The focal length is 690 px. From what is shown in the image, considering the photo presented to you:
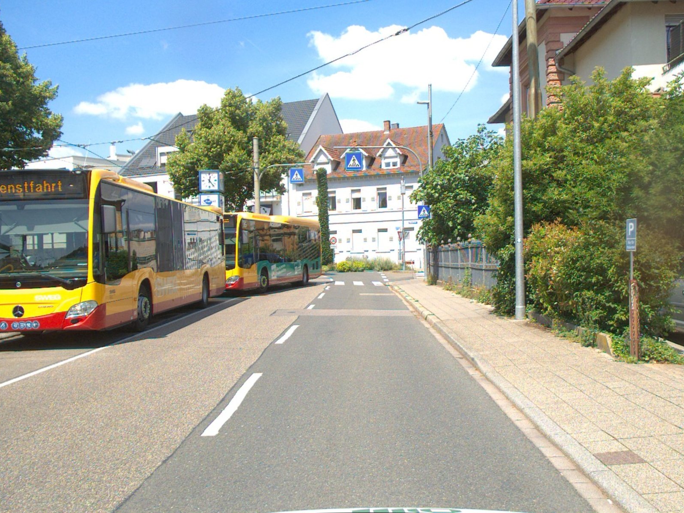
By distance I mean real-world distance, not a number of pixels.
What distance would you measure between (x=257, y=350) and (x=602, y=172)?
23.6 feet

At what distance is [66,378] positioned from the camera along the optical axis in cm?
893

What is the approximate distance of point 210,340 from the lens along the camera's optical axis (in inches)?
492

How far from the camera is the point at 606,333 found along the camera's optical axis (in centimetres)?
959

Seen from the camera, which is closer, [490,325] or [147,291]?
[490,325]

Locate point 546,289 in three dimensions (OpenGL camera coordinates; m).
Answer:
(3.50, -0.53, -11.69)

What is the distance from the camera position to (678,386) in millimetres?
7025

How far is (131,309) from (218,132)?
97.7ft

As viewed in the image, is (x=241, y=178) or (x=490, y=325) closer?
(x=490, y=325)

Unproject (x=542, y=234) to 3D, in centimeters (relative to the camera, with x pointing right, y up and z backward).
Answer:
(364, 38, -1240)

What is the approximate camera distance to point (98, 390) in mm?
8050

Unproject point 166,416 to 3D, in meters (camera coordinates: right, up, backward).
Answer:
(-1.67, -1.45, -6.67)

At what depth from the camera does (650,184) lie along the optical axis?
1349cm

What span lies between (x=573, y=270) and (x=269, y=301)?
13.8 metres

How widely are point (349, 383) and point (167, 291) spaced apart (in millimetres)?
8745

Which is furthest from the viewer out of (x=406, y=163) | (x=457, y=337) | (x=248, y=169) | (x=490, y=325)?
(x=406, y=163)

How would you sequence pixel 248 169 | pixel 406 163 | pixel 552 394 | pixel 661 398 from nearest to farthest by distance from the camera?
1. pixel 661 398
2. pixel 552 394
3. pixel 248 169
4. pixel 406 163

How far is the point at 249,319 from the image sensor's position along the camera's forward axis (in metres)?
16.5

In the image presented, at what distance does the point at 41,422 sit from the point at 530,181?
34.1ft

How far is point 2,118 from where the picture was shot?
30.8m

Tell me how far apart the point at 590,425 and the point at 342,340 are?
6.86 m

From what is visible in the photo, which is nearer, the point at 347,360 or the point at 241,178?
the point at 347,360

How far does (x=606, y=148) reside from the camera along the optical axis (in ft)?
42.9
